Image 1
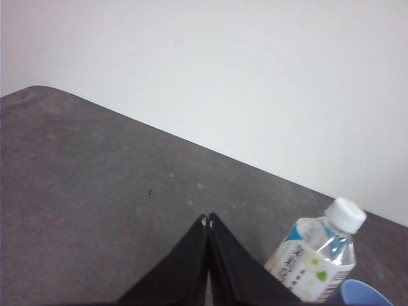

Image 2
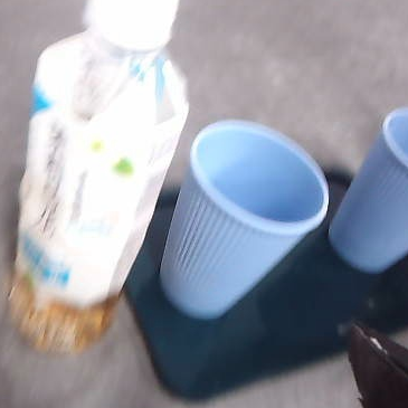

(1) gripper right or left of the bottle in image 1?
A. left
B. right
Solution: A.
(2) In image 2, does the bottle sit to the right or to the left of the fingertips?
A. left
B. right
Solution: A.
